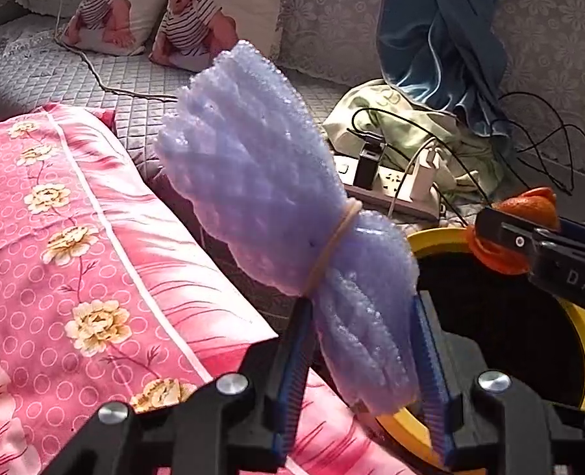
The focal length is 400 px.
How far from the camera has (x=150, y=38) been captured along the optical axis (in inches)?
41.92

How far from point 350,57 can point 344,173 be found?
51.0cm

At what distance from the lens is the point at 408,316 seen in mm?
114

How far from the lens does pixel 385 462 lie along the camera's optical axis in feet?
0.77

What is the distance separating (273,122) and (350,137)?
58.0 centimetres

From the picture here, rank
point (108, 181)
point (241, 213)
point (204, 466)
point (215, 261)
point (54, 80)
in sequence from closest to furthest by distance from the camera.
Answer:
1. point (204, 466)
2. point (241, 213)
3. point (108, 181)
4. point (215, 261)
5. point (54, 80)

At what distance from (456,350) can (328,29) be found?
1.05 m

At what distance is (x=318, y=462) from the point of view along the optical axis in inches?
8.50

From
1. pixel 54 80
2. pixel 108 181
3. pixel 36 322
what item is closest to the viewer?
pixel 36 322

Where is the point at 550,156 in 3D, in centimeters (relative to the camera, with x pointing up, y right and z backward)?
(19.8, 64.1, -83.3)

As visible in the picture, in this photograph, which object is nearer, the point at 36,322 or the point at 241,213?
the point at 241,213

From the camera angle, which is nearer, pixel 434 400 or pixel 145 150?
pixel 434 400

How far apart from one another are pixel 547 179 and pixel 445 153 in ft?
1.00

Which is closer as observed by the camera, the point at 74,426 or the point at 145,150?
the point at 74,426

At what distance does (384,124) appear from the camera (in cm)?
66.6

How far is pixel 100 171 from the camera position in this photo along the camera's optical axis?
0.42 metres

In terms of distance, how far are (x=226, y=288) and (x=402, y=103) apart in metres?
0.54

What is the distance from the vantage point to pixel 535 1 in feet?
2.36

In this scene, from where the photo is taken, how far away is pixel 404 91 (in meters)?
0.75

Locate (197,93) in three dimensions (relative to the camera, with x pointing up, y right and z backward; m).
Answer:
(0.044, -0.031, -0.117)

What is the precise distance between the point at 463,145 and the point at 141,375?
0.69 metres

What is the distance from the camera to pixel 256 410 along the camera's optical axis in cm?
7.7

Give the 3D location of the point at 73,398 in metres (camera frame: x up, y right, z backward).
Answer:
(-0.108, -0.151, -0.225)
